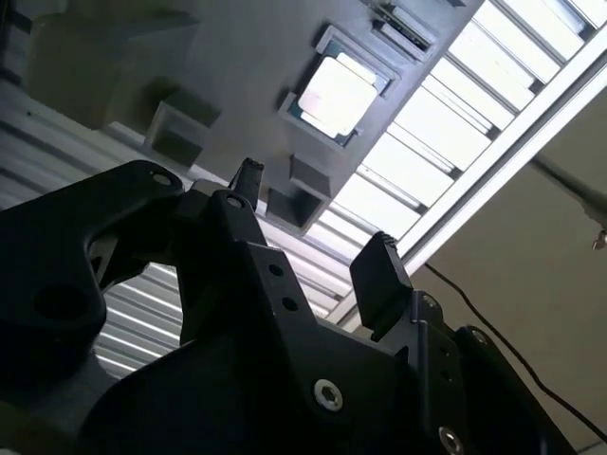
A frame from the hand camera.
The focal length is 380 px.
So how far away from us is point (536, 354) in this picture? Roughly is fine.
Roughly 60 inches.
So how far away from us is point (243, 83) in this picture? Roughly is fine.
Roughly 10 inches.
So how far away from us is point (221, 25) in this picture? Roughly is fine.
Roughly 9 inches.
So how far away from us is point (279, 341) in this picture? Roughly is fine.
Roughly 3 inches.
